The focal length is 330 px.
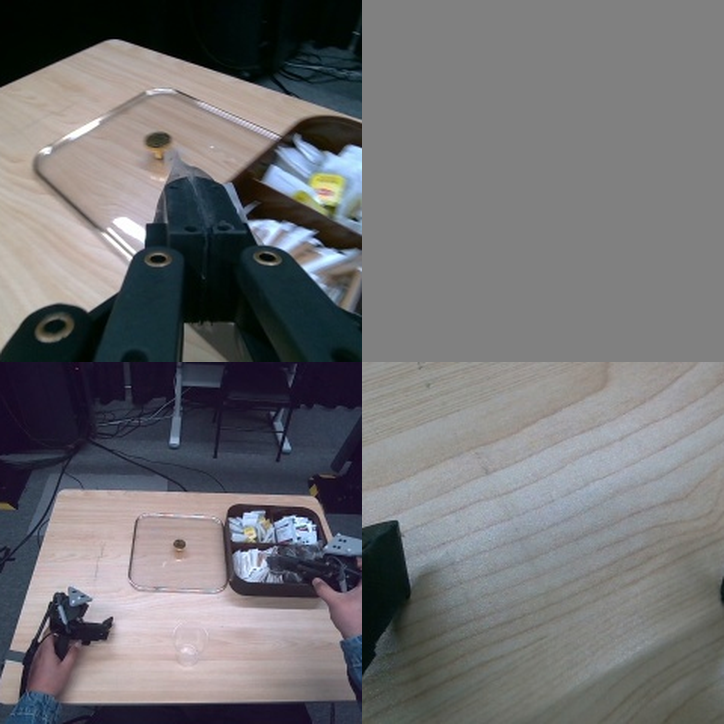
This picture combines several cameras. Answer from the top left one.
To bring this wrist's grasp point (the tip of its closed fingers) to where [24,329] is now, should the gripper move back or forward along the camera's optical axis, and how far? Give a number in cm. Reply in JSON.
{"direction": "back", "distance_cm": 5.9}

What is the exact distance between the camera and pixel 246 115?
46.5cm

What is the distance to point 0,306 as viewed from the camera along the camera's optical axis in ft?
0.905

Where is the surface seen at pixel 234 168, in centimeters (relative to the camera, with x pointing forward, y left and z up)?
(38.9, -6.2, 1.5)

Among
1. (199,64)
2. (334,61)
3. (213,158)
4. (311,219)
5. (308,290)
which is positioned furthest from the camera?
(334,61)

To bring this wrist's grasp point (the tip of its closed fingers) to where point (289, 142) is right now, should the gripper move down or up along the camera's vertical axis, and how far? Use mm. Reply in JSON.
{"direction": "up", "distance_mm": 46}

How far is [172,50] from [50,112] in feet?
4.398

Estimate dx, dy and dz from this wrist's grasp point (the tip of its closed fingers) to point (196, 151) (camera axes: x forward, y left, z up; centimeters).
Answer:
(30.2, -1.6, 4.3)

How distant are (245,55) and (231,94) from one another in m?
1.265

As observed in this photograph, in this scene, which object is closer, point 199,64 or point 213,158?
point 213,158

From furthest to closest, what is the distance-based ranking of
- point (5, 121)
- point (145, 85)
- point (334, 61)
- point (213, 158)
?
point (334, 61)
point (145, 85)
point (5, 121)
point (213, 158)

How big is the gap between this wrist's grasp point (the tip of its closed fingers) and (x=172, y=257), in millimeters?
43

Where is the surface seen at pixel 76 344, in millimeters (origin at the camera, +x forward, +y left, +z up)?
(51, 17, -26)

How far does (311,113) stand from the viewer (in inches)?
18.12

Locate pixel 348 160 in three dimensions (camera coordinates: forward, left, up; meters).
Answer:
(0.323, -0.161, 0.020)

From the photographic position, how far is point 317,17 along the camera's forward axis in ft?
6.530

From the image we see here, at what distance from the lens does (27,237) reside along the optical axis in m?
0.328

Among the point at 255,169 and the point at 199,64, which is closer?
the point at 255,169

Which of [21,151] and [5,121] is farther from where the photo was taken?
[5,121]

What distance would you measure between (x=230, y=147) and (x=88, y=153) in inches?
7.18

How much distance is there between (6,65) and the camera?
111.7 cm

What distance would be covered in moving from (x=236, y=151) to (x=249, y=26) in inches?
52.84

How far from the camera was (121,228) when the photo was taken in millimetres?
332

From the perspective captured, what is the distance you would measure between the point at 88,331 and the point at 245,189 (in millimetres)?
260

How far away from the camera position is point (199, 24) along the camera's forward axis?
1.608m

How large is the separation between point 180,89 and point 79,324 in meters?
0.503

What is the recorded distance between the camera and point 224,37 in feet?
5.291
